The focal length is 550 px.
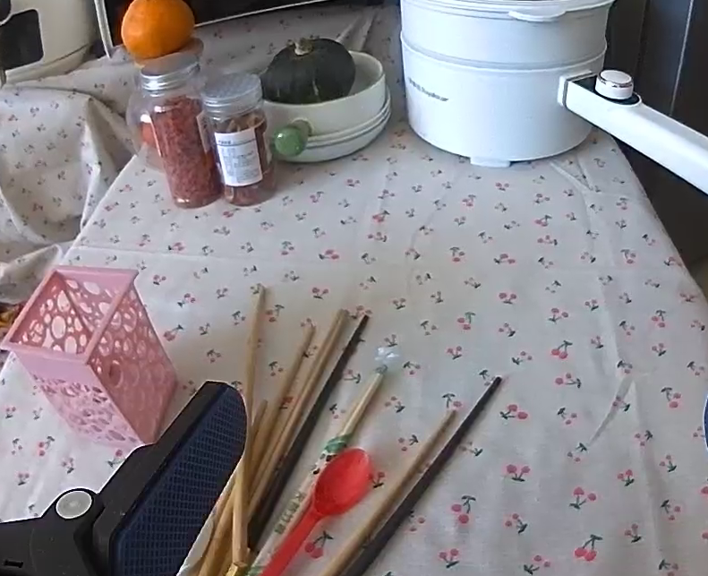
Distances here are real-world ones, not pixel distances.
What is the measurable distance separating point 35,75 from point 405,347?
2.097ft

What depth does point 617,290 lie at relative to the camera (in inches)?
16.03

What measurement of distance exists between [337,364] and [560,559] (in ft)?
0.65

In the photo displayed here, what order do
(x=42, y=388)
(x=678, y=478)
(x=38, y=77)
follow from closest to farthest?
(x=678, y=478), (x=42, y=388), (x=38, y=77)

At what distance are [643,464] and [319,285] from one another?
0.922 feet

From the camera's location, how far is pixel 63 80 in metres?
0.65

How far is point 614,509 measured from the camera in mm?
278

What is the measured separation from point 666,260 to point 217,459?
43.7cm

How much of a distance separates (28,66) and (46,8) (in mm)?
83

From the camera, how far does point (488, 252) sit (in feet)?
1.51

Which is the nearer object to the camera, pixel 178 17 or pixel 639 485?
pixel 639 485

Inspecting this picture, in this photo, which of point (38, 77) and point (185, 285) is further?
point (38, 77)

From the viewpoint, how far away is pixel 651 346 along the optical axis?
14.21 inches

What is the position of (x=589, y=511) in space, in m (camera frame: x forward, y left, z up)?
(0.282, -0.129, -0.134)

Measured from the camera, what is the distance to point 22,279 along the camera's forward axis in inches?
29.12

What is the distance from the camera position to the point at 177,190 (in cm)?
54.0

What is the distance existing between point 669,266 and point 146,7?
57.8cm

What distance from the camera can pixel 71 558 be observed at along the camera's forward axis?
65mm

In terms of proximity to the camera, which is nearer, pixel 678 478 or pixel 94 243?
pixel 678 478

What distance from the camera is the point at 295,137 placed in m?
0.50

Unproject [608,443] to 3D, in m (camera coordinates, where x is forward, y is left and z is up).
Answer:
(0.312, -0.154, -0.102)

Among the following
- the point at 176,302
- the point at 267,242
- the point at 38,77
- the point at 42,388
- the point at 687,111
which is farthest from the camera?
the point at 38,77

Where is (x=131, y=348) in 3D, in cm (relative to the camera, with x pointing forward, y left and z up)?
(33.5, 14.5, -4.0)
